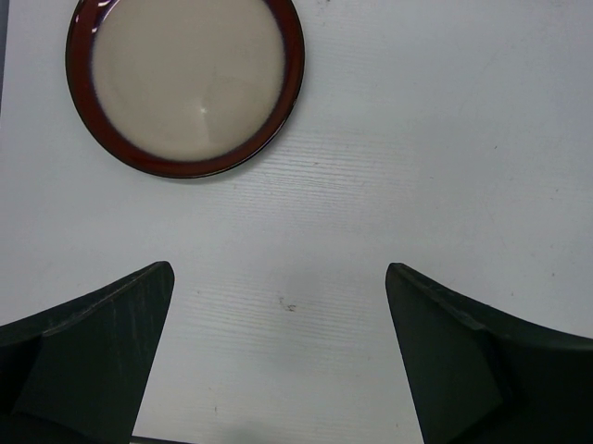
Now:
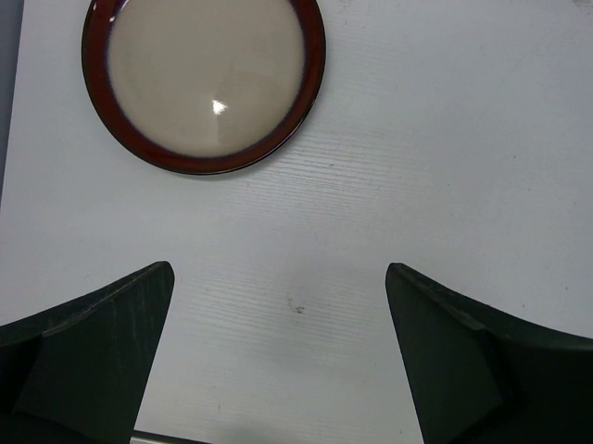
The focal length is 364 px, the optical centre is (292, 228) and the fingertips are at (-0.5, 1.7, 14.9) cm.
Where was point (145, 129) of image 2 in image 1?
[131, 136]
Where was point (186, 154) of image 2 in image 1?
[173, 159]
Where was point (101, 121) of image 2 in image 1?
[87, 130]
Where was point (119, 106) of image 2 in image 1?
[105, 115]
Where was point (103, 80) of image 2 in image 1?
[88, 90]
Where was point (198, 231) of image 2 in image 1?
[188, 235]
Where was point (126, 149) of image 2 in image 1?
[113, 156]
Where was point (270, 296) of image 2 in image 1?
[261, 296]
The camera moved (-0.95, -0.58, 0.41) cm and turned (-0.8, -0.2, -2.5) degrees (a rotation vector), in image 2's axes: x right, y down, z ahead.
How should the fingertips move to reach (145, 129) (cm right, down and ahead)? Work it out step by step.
In image 1: (131, 136)
Lens distortion: small
Without the rotation = (131, 136) rotated by (0.8, 0.2, 2.5) degrees = (136, 124)
Parallax in x = 136 - 145 = -9 px, too small to triangulate
Depth ≈ 31.1 cm
Right of the camera ≈ -12.8 cm
Down from the camera ≈ -8.5 cm
From the fingertips = (right, down, depth) - fingertips = (-12.8, -8.5, 31.1) - (-0.5, 1.7, 14.9) = (-12.3, -10.2, 16.2) cm
Between the fingers? no
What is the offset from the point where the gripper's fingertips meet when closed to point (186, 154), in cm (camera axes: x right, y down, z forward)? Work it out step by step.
In image 1: (173, 159)
Lens distortion: small
Without the rotation = (173, 159) rotated by (0.8, 0.2, 2.5) degrees = (177, 149)
Parallax in x = 177 - 186 = -9 px, too small to triangulate
Depth ≈ 30.9 cm
Right of the camera = (x - centre x) · depth / focal length = (186 - 292) · 30.9 / 364 = -9.0 cm
Down from the camera = (y - centre y) · depth / focal length = (154 - 228) · 30.9 / 364 = -6.3 cm
From the fingertips = (right, down, depth) - fingertips = (-9.0, -6.3, 30.9) - (-0.5, 1.7, 14.9) = (-8.5, -8.0, 16.0) cm
Between the fingers? no
